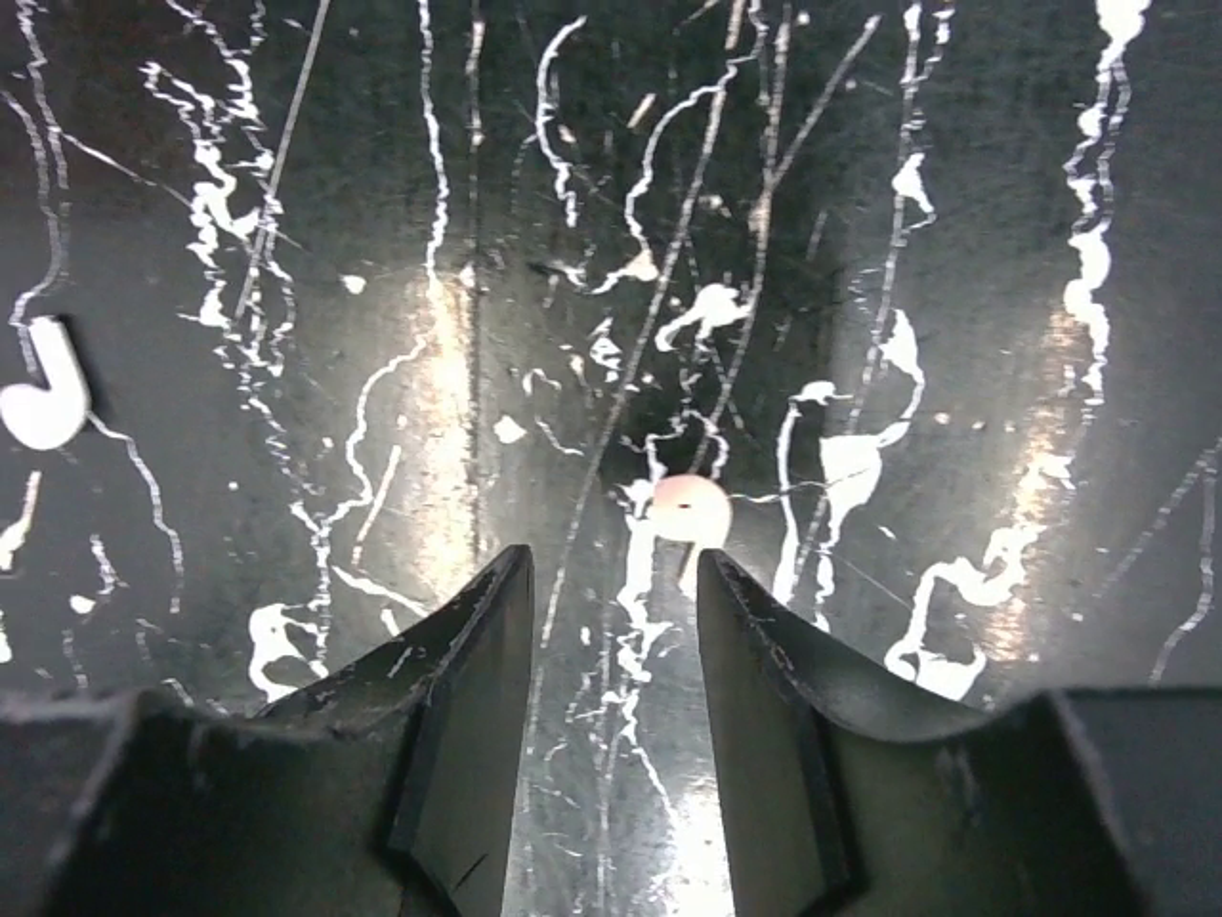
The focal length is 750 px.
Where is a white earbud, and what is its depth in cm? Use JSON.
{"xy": [44, 419], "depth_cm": 18.4}
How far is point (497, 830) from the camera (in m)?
0.110
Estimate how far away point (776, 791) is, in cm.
7.4
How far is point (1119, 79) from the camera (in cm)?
14.3
